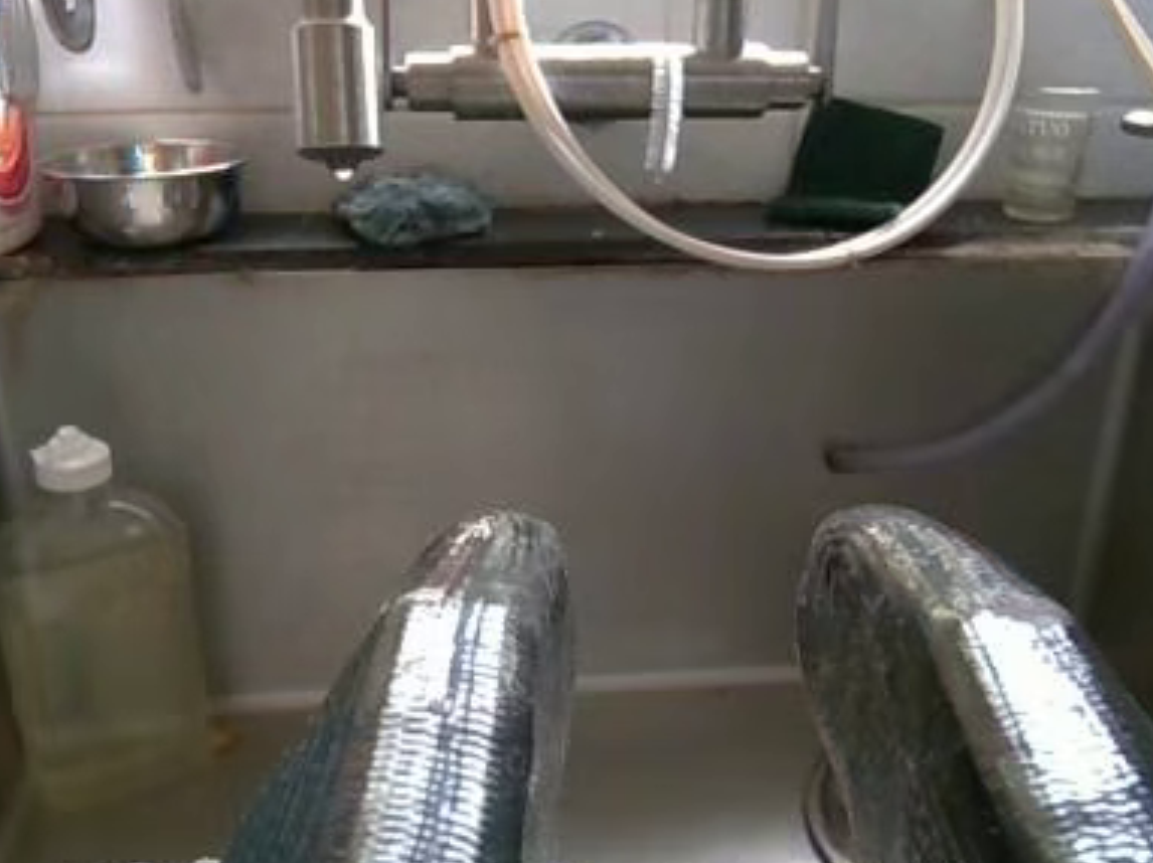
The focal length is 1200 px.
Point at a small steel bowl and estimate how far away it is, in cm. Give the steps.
Position in the image: (134, 194)
Edges: (61, 193), (236, 193)
Span in the image = 236 - 61 = 175 px
Physical span ≈ 7.1 cm
Distance from the camera = focal length * physical span / span in the image = 1200 * 7.1 / 175 = 48.7 cm
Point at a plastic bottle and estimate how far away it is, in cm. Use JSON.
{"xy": [89, 571], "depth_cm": 48.9}
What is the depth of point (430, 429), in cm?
54.7
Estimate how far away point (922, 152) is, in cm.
56.2
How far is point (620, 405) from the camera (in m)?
0.553
